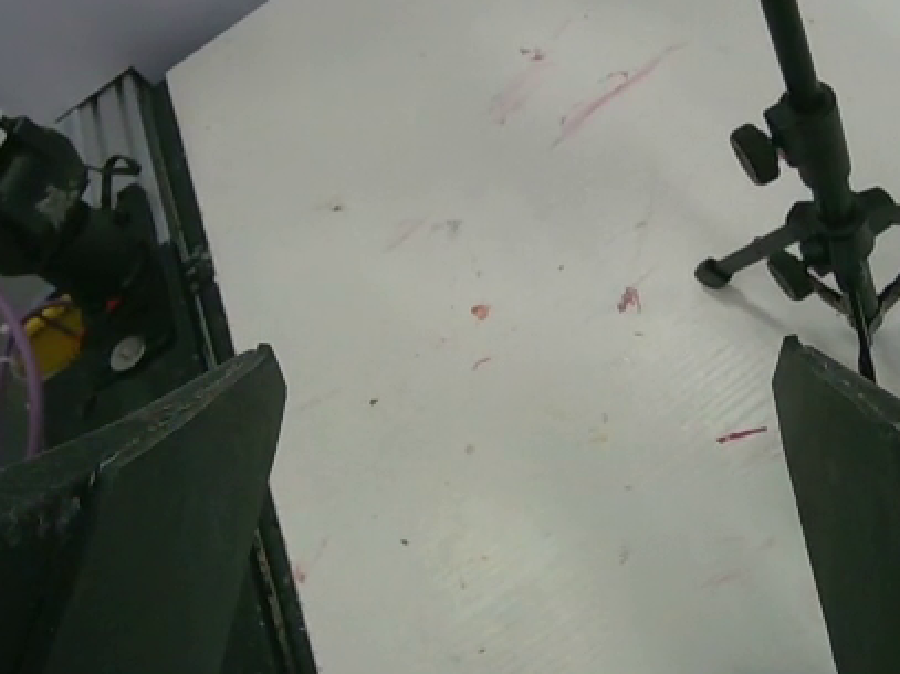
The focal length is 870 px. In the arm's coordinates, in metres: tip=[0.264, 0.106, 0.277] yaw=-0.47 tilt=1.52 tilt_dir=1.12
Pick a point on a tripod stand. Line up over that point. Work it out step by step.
Tripod stand: at (825, 237)
Going straight down, the gripper lands at: (787, 672)
Error right in the image ≈ 0.053 m
Error up in the image ≈ 0.134 m
Image right, in the arm's axes = (cos(yaw), sin(yaw)) = (cos(-0.47), sin(-0.47)) = (0.892, -0.453)
Image up, in the arm's axes = (-sin(yaw), cos(yaw)) = (0.453, 0.892)
Move = error right × image right + error up × image up = 0.053 × (0.892, -0.453) + 0.134 × (0.453, 0.892) = (0.108, 0.096) m
Goal = tip + move = (0.264, 0.106) + (0.108, 0.096) = (0.372, 0.202) m
Length of the move = √(0.108² + 0.096²) = 0.144 m
Lined up before the move (within 0.02 m)? 0.144 ≥ 0.02, so no
